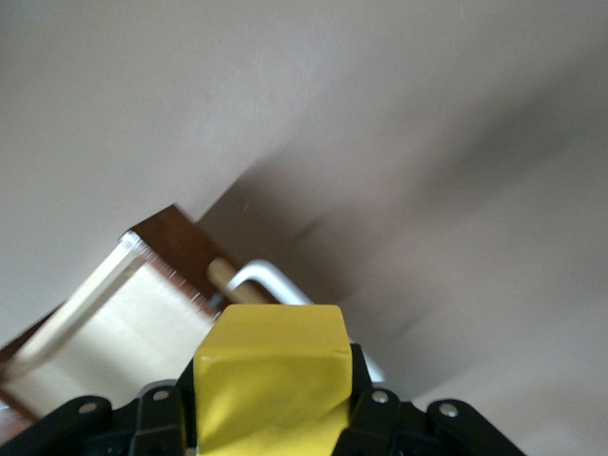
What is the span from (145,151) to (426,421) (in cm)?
40.5

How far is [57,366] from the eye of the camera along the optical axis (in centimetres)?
45.0

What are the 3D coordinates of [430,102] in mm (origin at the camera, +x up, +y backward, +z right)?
(119, -353, 119)

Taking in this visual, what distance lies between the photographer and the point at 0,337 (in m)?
0.58

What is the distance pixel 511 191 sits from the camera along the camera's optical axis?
0.37 metres

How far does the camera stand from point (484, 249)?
1.295 feet

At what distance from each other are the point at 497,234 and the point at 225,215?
29.6 cm

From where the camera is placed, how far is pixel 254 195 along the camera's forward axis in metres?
0.42

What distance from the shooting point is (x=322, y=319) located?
15.2cm

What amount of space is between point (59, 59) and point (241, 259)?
0.29 meters

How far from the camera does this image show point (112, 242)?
47.3 centimetres

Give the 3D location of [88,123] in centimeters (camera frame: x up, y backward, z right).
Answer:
(11.7, -42.2, -24.2)

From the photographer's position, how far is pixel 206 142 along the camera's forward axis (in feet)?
1.33

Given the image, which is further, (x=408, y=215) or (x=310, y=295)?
(x=310, y=295)

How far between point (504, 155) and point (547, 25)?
0.368 feet

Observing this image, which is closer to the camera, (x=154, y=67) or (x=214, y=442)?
(x=214, y=442)

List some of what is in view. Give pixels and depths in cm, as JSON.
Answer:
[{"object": "yellow block", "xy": [274, 378], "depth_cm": 11.9}]

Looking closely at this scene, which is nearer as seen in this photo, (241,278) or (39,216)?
(241,278)
